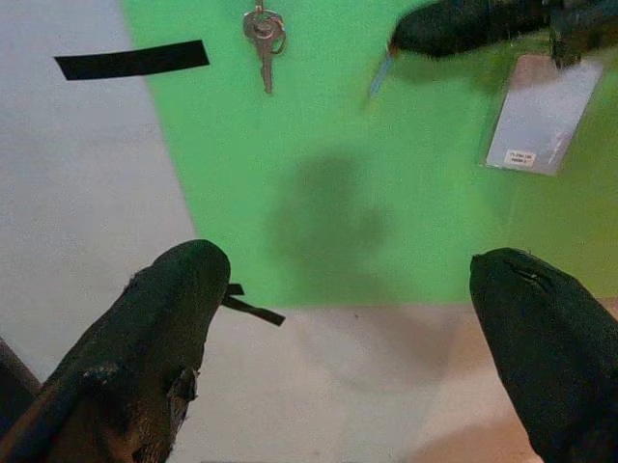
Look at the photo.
the depth at the surface at (283, 210)? Answer: About 33.5 centimetres from the camera.
Find out if the surface at (559, 295) is farther than 4 centimetres from the camera Answer: Yep
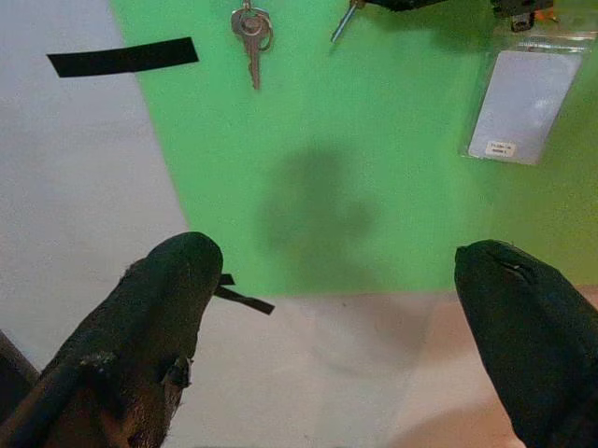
the depth at the surface at (118, 326)? Answer: About 6.2 centimetres from the camera.
Find out if the surface at (133, 385) is farther than 20 centimetres from the camera Answer: Nope
